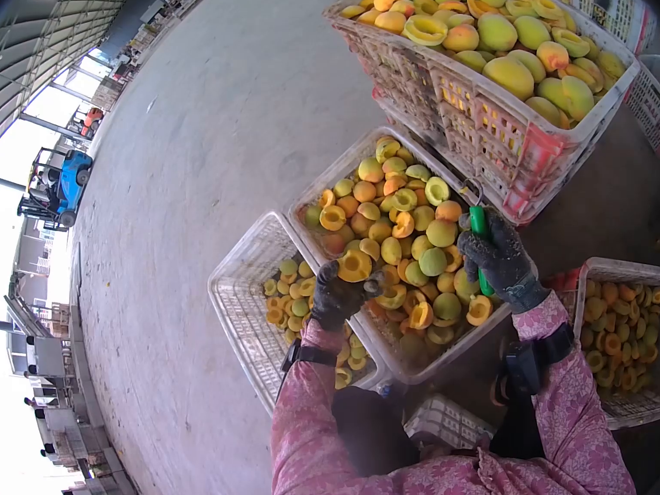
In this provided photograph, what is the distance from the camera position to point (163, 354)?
1.36m

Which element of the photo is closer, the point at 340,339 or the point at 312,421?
the point at 312,421

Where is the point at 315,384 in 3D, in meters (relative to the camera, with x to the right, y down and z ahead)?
(-0.023, 0.212, 0.374)

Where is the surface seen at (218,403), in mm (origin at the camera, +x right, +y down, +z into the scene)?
(-551, 762, 1061)

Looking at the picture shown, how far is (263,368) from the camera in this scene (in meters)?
0.71

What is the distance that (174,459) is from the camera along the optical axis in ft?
3.93

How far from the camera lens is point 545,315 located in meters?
0.21

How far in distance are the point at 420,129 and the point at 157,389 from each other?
6.723ft

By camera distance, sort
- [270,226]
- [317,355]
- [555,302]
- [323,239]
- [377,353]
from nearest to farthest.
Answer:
[555,302] → [317,355] → [377,353] → [323,239] → [270,226]

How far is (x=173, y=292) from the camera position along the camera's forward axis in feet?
4.50

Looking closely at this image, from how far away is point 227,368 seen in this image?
1085 millimetres

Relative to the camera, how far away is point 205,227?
4.370 ft

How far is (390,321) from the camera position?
60.1 centimetres

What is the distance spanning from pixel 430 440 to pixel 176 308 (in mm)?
1456

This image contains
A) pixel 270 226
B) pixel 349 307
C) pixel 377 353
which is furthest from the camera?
pixel 270 226

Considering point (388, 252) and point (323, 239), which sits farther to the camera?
point (323, 239)

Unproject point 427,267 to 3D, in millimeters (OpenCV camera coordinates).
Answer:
(208, 42, 541)

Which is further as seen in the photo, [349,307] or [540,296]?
[349,307]

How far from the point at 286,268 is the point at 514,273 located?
0.81 meters

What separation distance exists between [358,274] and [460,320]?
0.932 ft

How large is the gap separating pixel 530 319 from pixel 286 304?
80.2 centimetres

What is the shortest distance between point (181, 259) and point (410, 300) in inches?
52.54

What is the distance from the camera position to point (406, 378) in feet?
1.59
